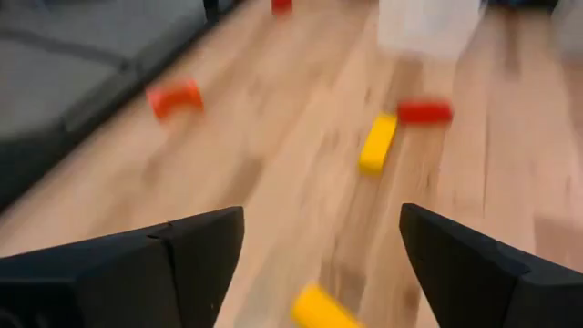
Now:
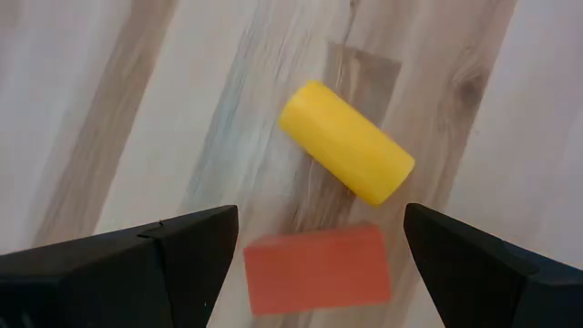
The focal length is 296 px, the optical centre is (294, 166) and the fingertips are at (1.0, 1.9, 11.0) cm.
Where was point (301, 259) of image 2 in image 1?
out of view
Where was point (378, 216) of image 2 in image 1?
out of view
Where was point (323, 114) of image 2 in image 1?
[318, 308]
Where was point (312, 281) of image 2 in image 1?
out of view
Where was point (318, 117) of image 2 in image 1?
[315, 310]
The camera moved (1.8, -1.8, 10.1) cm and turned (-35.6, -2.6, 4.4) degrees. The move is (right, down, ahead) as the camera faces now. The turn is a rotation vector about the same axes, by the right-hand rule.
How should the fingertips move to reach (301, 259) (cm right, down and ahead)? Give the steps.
Match in image 1: out of view, so can't triangulate
Depth ≈ 13.4 cm
Right of the camera = (x - centre x) × depth / focal length = (301 - 294) × 13.4 / 296 = 0.3 cm
Down from the camera = (y - centre y) × depth / focal length = (259 - 166) × 13.4 / 296 = 4.2 cm
Offset = (right, down, depth) - fingertips = (0.3, 4.2, 13.4) - (1.0, 1.9, 11.0) = (-0.7, 2.3, 2.4) cm
Between the fingers? no
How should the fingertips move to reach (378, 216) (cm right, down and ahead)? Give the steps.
Match in image 1: out of view, so can't triangulate
Depth ≈ 16.5 cm
Right of the camera = (x - centre x) × depth / focal length = (378 - 294) × 16.5 / 296 = 4.7 cm
Down from the camera = (y - centre y) × depth / focal length = (216 - 166) × 16.5 / 296 = 2.8 cm
Offset = (right, down, depth) - fingertips = (4.7, 2.8, 16.5) - (1.0, 1.9, 11.0) = (3.7, 0.9, 5.5) cm
Between the fingers? no
